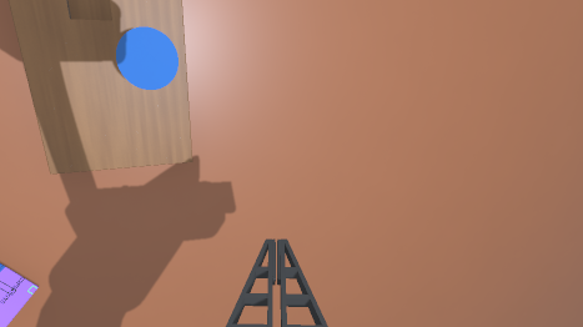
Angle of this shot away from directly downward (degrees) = 30
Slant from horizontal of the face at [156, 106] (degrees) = 0
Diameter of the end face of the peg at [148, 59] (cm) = 3.2
